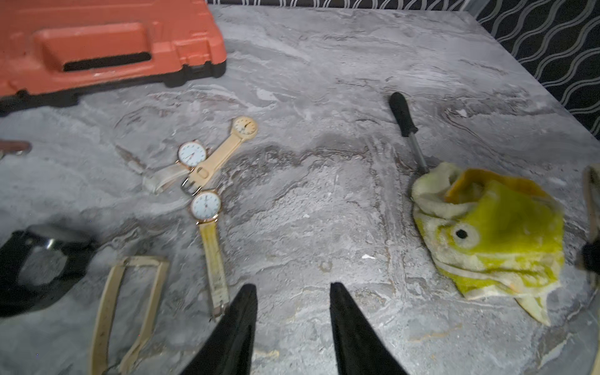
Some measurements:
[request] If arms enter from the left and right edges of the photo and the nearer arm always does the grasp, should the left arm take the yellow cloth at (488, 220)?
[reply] no
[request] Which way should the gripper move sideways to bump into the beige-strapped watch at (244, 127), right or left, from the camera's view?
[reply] left
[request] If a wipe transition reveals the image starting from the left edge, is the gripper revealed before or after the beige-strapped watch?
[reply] after
